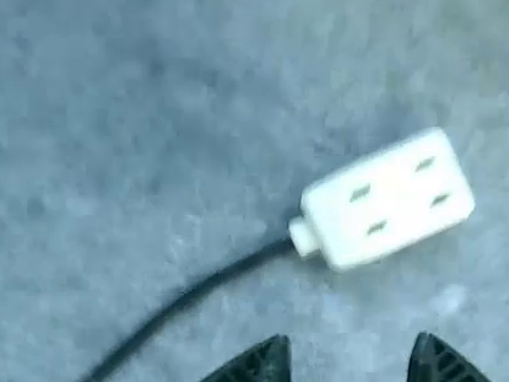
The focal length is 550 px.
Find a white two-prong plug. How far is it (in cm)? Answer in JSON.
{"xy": [407, 192], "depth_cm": 17.1}
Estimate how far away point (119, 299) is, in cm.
17.8
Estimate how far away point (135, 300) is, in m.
0.18
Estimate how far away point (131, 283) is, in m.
0.18
